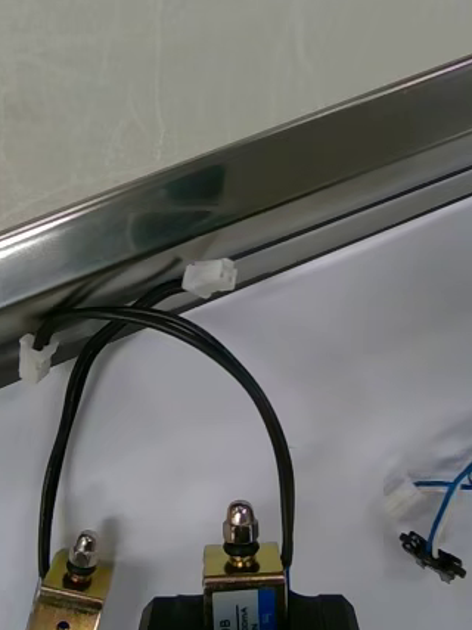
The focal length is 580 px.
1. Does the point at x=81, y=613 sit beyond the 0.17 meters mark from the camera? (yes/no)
no
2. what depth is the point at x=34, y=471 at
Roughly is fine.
0.12 meters
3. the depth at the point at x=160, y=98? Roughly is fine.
0.12 meters
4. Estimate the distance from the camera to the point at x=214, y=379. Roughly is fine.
0.13 meters
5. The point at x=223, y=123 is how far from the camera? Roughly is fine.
0.13 meters
